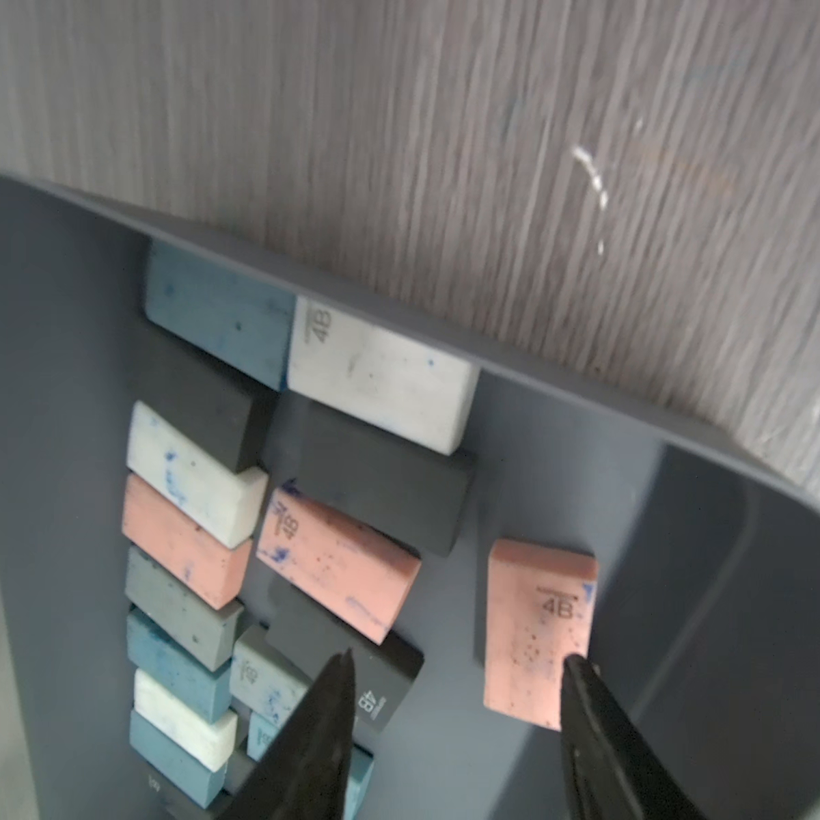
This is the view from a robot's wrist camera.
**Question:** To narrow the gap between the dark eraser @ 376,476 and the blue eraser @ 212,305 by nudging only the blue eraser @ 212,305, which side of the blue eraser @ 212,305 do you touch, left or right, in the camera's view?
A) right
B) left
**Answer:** B

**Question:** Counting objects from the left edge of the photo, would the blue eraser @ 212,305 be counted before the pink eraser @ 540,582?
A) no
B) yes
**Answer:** B

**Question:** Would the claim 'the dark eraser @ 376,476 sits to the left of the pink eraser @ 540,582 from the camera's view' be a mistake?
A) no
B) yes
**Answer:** A

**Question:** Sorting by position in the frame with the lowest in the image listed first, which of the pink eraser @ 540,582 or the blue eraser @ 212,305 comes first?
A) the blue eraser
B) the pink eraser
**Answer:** B

